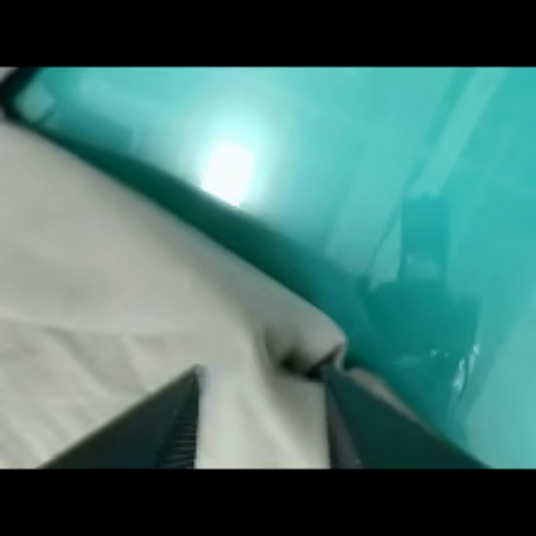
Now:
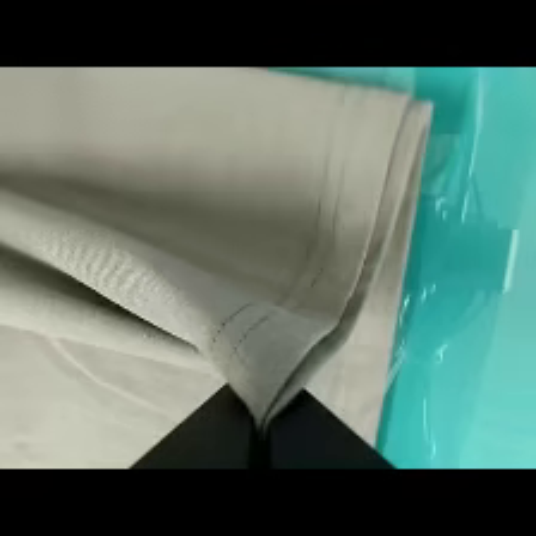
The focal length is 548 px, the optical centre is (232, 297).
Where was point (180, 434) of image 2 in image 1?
on the gripper
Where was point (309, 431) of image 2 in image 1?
on the gripper
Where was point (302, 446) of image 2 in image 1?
on the gripper
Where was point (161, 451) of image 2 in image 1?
on the gripper
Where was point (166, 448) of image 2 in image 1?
on the gripper
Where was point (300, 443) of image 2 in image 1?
on the gripper
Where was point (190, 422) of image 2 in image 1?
on the gripper
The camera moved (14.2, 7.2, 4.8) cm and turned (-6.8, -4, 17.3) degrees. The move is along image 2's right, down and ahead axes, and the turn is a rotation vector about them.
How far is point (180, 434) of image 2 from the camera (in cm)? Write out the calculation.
Same point in image 1: it moves with the camera, so can't triangulate
Estimated depth ≈ 11.7 cm
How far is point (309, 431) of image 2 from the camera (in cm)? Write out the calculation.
Same point in image 1: it moves with the camera, so can't triangulate
Estimated depth ≈ 12.1 cm
